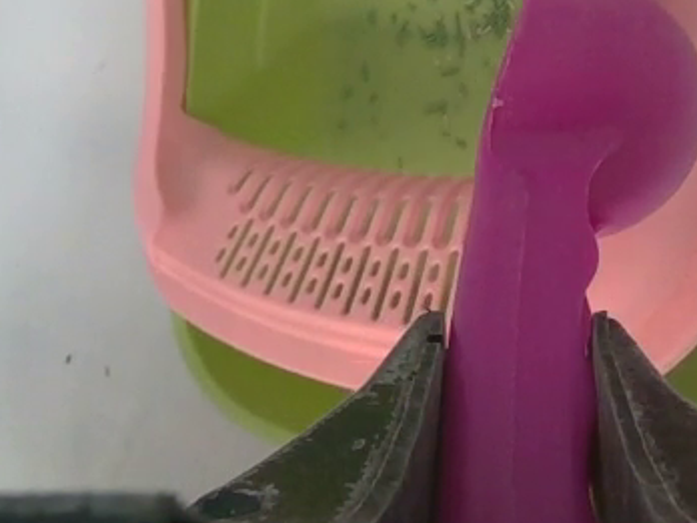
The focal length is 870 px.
Q: Estimate the true distance between the surface at (51, 467) and the surface at (609, 197). (Unit: centimetres) Return JSON.
A: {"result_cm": 46.9}
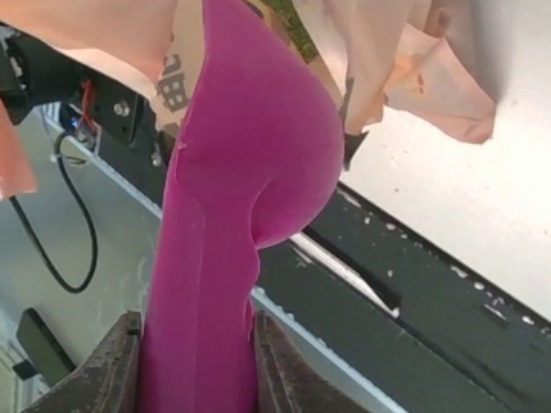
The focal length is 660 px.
Q: Estimate the true distance between the surface at (283, 354) and the surface at (175, 199). (Unit: centimetres) Return JSON.
A: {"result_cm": 5.3}
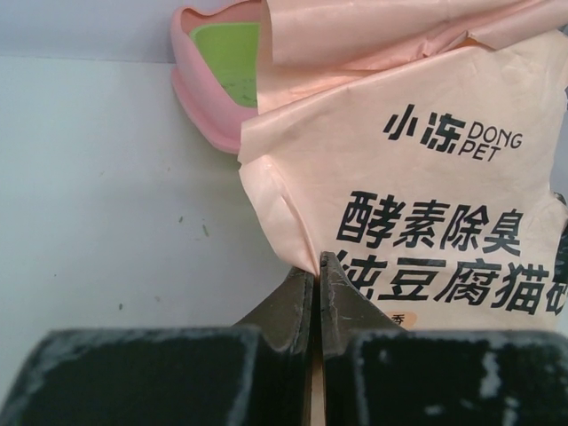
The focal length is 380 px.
Q: Estimate the true distance between the surface at (189, 76) and the surface at (204, 43). (Unit: centimetres) Return JSON.
A: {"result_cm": 11.8}
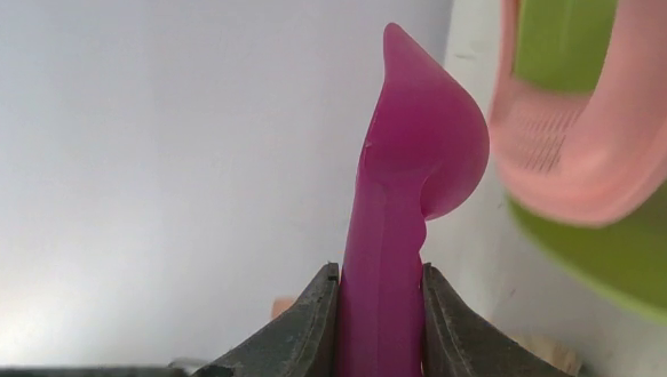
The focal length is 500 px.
Q: Estimate the true distance between the surface at (500, 311) and the surface at (346, 18). (Unit: centimetres) Return JSON.
A: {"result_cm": 50.3}
